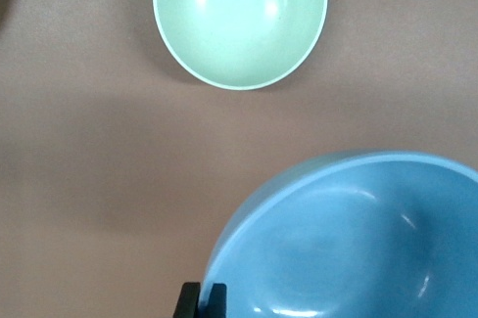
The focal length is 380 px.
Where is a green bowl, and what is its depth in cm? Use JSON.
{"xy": [240, 2], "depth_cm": 33.2}
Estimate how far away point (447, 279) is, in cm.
17.7
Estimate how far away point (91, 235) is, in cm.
40.1
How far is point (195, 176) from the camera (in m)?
0.390
